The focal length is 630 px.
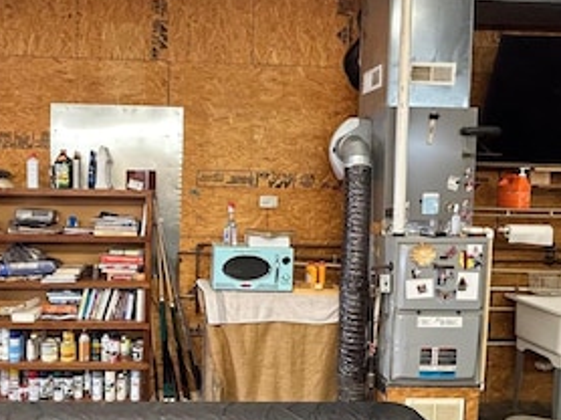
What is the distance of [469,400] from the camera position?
12.4 feet

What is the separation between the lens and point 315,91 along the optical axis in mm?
4479

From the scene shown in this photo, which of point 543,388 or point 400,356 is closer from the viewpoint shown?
point 400,356

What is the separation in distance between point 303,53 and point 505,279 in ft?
7.07

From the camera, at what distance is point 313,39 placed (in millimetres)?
4447

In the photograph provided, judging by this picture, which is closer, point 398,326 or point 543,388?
point 398,326

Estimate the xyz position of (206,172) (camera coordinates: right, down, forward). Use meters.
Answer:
(-0.53, -0.26, 4.36)

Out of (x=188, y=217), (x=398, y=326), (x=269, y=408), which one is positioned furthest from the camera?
(x=188, y=217)

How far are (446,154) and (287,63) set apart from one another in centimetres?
128

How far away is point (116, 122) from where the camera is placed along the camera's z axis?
4198mm

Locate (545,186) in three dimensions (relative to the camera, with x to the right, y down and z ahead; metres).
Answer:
(1.85, -0.16, 4.78)

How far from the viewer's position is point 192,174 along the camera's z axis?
4.33 metres

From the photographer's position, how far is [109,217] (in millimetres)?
3993

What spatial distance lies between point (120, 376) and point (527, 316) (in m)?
2.72

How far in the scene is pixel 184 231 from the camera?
433 centimetres

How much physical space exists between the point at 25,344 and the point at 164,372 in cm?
96

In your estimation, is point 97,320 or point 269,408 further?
point 97,320

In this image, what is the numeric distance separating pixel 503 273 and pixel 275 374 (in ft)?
6.21

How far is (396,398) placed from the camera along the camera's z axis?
3.69 metres

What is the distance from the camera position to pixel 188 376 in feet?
13.6

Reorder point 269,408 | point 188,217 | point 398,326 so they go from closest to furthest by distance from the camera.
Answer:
point 269,408 → point 398,326 → point 188,217

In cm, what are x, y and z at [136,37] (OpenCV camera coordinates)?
(-99, -117, 421)

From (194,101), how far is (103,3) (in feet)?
2.94
